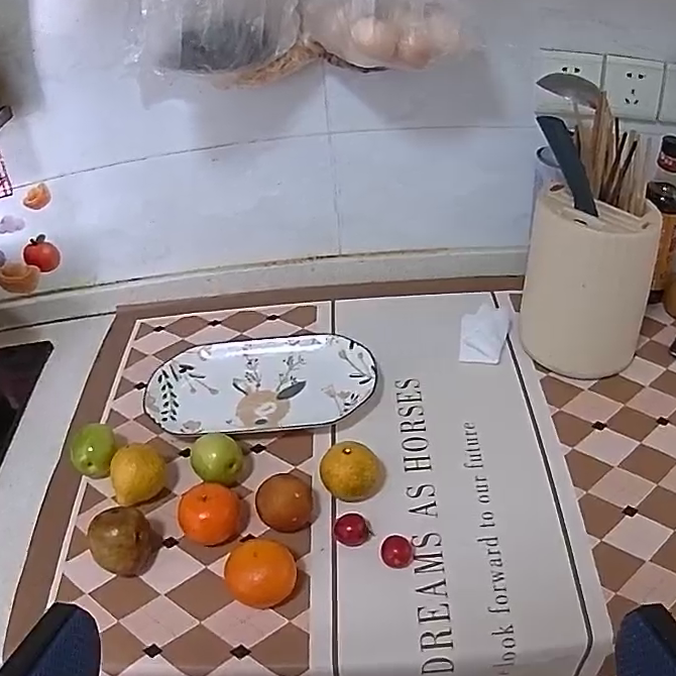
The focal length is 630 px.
Operator: If the camera can't move and both are equally far away, which of the brown fruit near (x=117, y=535) or the patterned oval plate near (x=279, y=384) would need a more wide-angle setting to fill the picture?
Options: the patterned oval plate | the brown fruit
Robot: the patterned oval plate
Operator: Should a centred tool travel towards or away from the right side of the frame to grab the brown fruit near (x=117, y=535)?
Options: away from | towards
Robot: away from
Operator: Measuring sideways from the brown fruit near (x=117, y=535), which edge of the frame, left or right, could a ruler reach in the shortest distance?
Options: left | right
Robot: left
Operator: At the same range, which of the brown fruit near (x=117, y=535) or the patterned oval plate near (x=279, y=384) would return more points to a depth camera?
Options: the patterned oval plate | the brown fruit
Robot: the patterned oval plate
